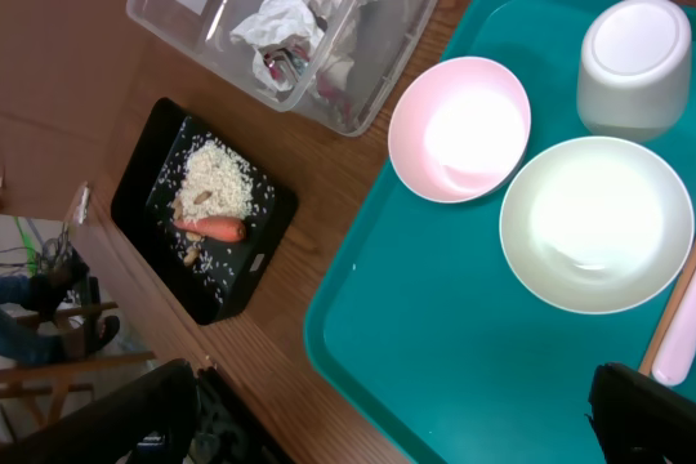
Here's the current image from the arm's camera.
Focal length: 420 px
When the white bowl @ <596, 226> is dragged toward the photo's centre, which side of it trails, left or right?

right

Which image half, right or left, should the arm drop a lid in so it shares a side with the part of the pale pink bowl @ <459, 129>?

right

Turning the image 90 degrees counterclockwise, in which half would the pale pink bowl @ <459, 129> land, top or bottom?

top

